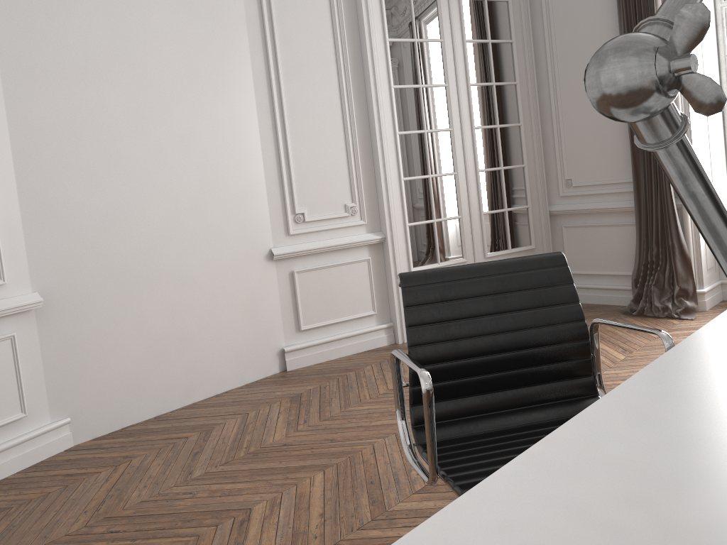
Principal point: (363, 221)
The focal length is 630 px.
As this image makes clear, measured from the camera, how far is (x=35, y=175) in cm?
314

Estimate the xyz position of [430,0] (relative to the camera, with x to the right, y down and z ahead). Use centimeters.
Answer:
(50, -164, 466)

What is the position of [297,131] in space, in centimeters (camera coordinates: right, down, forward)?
(-44, -60, 421)

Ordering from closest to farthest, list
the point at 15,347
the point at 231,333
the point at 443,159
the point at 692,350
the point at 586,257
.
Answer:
the point at 692,350 → the point at 15,347 → the point at 231,333 → the point at 443,159 → the point at 586,257

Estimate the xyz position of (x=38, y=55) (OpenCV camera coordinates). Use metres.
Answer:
(-1.64, -0.84, 3.17)

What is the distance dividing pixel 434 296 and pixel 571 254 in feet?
12.6

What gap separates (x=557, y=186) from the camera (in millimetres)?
5210

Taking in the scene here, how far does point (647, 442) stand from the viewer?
3.00 feet

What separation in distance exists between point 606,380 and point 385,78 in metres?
2.47

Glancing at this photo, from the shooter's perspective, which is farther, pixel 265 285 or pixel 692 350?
pixel 265 285

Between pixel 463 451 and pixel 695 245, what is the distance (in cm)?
372

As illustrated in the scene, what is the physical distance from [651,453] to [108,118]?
10.5ft

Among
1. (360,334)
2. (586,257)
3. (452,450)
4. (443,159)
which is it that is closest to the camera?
(452,450)

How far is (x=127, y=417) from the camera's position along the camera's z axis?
3.42m

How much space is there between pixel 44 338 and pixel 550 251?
3.78m

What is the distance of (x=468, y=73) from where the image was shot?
4.81 metres

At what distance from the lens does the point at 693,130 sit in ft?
14.6

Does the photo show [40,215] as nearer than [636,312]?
Yes

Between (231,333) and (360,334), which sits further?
(360,334)

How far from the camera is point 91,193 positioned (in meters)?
3.32

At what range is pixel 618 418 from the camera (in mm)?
1011

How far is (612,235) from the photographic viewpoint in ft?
16.1

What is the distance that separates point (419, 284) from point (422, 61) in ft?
10.7
